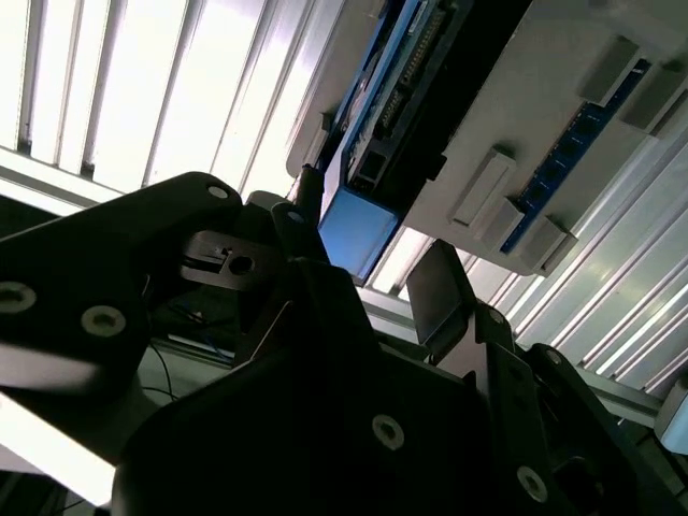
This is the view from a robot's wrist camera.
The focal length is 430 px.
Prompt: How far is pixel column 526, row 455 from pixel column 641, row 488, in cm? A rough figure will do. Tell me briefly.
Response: The real-world distance between pixel column 526, row 455 and pixel column 641, row 488 is approximately 3 centimetres.

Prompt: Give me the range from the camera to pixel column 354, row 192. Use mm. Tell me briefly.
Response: From the viewpoint of this photo, pixel column 354, row 192 is 132 millimetres away.

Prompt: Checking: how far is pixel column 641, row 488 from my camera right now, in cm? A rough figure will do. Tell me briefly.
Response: Pixel column 641, row 488 has a depth from the camera of 8 centimetres.

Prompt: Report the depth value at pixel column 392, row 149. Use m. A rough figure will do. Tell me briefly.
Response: Pixel column 392, row 149 is at a depth of 0.13 metres.

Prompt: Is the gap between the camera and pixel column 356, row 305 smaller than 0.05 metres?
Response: no

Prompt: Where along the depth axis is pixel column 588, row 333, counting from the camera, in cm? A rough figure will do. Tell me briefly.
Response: The depth of pixel column 588, row 333 is 37 centimetres.

